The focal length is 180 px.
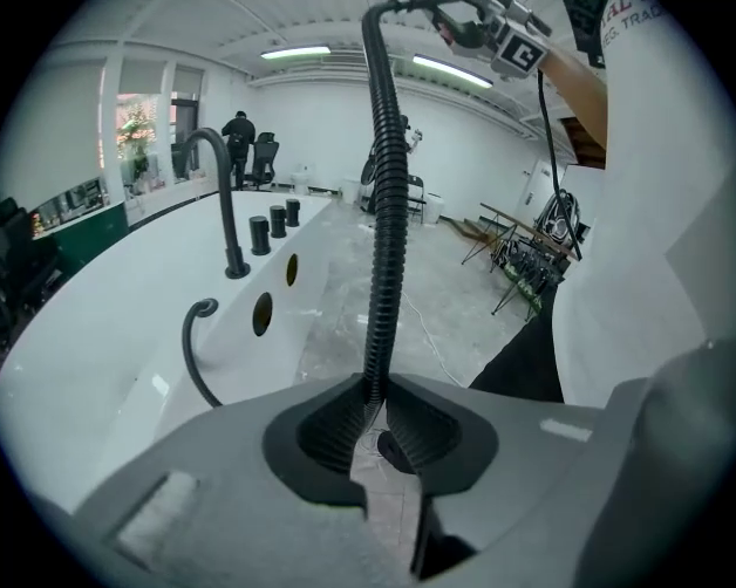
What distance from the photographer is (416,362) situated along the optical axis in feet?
2.96

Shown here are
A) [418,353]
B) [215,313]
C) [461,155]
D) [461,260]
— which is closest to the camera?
[215,313]

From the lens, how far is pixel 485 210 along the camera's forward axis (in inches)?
135.39

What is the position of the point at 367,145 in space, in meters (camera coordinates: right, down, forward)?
(-0.017, -3.027, 2.953)

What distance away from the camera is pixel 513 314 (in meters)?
1.41

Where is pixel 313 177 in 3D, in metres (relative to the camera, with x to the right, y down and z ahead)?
(-1.227, -2.611, 3.424)

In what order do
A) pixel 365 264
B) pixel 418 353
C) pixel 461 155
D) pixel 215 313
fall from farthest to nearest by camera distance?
1. pixel 461 155
2. pixel 365 264
3. pixel 418 353
4. pixel 215 313

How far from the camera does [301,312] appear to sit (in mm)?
728

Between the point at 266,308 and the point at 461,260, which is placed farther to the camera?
the point at 461,260

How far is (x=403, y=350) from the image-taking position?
37.42 inches

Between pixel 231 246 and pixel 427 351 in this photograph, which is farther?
pixel 427 351

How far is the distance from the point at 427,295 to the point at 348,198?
2.74 m

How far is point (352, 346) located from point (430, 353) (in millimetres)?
452

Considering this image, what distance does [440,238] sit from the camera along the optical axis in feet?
8.55

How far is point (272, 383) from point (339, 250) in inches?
54.82

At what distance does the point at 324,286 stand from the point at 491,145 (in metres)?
4.43

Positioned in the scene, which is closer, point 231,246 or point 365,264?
point 231,246

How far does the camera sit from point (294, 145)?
9.725ft

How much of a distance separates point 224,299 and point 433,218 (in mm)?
3614

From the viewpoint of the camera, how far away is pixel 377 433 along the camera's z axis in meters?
0.60

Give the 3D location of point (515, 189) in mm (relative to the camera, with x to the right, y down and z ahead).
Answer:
(3411, -2416, 2992)

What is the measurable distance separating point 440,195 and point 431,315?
3.42 metres

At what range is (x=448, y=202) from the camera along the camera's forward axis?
137.18 inches
